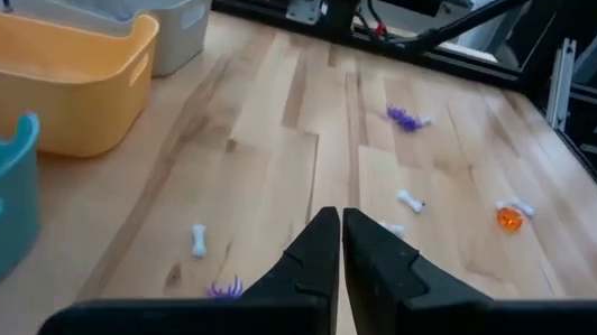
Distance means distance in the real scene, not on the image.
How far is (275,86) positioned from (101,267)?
0.290m

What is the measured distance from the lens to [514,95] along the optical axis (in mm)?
612

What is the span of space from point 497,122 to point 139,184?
477 millimetres

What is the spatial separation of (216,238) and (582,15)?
2.083 ft

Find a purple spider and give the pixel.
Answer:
(224, 289)

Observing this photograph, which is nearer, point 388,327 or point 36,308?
point 388,327

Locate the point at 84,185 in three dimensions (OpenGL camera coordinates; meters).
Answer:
(-0.159, -0.013, -0.274)

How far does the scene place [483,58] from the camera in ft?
2.185

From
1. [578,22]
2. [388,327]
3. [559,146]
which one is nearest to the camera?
[388,327]

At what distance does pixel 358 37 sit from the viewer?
0.601 metres

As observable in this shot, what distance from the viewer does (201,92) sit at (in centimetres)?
40.5

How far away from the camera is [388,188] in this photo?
1.149 ft

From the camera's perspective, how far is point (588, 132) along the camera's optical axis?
64.5cm

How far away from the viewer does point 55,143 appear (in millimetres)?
272

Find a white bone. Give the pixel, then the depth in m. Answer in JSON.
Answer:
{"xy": [199, 242], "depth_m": 0.255}

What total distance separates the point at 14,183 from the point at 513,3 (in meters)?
0.642

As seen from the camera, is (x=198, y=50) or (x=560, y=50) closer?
(x=198, y=50)

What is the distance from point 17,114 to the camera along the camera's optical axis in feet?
0.822

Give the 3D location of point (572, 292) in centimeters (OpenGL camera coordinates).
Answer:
(23.0, -10.5, -29.8)
